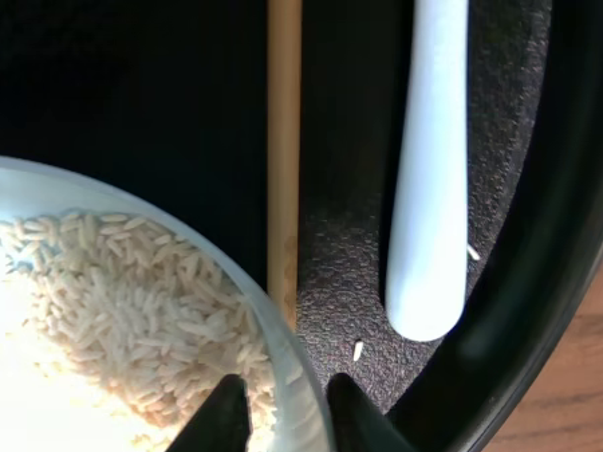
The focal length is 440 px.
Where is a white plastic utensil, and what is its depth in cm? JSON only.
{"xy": [425, 276], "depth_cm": 11.1}
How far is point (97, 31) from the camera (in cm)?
9.9
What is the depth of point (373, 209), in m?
0.114
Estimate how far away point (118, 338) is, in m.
0.105
